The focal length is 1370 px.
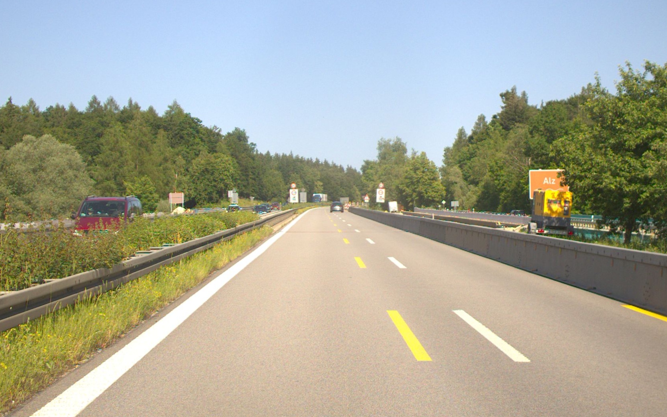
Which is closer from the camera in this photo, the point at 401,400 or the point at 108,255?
the point at 401,400

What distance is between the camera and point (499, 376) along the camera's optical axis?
11.7 metres

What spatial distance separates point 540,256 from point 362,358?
56.7 ft

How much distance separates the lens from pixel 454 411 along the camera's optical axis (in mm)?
9914

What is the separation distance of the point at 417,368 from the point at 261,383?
1648mm

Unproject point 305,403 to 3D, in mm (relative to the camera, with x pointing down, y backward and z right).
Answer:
(1454, -10258, -207)

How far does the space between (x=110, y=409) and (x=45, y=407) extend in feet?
1.68

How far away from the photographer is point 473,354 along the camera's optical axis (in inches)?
529

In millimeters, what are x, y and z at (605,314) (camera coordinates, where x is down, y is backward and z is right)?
(1395, -18122, 3614)

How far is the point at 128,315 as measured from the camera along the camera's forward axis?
50.9ft

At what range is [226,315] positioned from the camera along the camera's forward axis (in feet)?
58.7

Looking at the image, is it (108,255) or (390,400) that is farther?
(108,255)

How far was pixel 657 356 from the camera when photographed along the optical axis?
43.6 ft

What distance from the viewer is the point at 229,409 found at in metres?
9.89

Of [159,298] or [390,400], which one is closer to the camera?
[390,400]

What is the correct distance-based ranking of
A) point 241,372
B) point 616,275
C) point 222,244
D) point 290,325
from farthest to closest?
point 222,244 → point 616,275 → point 290,325 → point 241,372

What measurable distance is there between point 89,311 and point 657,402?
20.0ft

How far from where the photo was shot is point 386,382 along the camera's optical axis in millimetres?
11463

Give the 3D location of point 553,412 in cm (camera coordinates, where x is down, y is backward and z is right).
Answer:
(146, -984, 158)

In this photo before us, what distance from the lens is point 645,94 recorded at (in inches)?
1819

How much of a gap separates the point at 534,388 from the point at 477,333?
4.51 m

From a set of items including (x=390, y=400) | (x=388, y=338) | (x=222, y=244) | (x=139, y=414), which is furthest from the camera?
(x=222, y=244)

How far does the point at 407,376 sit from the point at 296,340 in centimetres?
315
